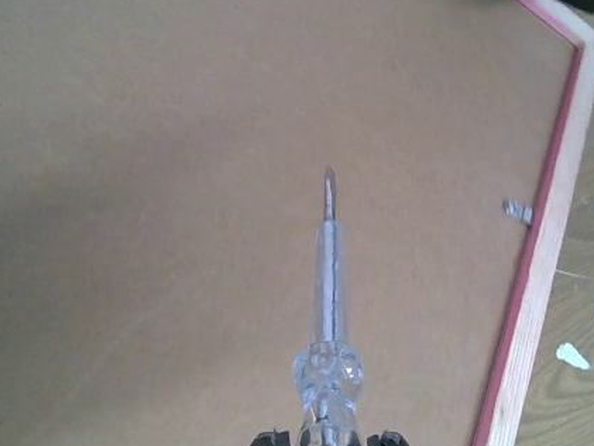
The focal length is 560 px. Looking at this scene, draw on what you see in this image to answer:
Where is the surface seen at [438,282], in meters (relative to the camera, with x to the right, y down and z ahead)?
(0.064, 0.027, 0.245)

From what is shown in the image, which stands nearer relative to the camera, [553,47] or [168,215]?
[168,215]

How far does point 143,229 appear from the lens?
206mm

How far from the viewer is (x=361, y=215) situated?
0.241 metres

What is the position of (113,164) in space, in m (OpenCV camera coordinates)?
(-0.067, -0.021, 0.209)

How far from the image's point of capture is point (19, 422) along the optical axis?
173 mm

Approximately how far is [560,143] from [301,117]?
15.4cm

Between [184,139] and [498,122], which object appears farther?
[498,122]

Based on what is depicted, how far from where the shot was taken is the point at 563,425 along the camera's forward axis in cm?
24.7

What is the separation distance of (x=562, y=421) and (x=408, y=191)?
13.1cm

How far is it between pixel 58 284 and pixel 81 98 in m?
0.071

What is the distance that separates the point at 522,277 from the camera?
0.264 meters

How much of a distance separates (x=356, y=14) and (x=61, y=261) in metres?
0.178

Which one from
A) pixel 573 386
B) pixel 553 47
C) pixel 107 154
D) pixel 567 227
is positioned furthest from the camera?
pixel 553 47

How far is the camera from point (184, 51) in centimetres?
23.4

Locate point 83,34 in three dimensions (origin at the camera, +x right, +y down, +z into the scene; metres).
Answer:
(-0.081, -0.071, 0.221)

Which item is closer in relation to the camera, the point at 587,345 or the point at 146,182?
the point at 146,182

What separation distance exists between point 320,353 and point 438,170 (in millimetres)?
177

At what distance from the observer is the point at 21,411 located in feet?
0.572

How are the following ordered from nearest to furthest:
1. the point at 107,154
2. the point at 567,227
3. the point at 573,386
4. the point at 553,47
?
the point at 107,154 < the point at 573,386 < the point at 567,227 < the point at 553,47

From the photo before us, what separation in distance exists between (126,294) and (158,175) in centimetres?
4.7

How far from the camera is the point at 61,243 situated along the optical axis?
195 millimetres

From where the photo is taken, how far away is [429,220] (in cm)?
25.3
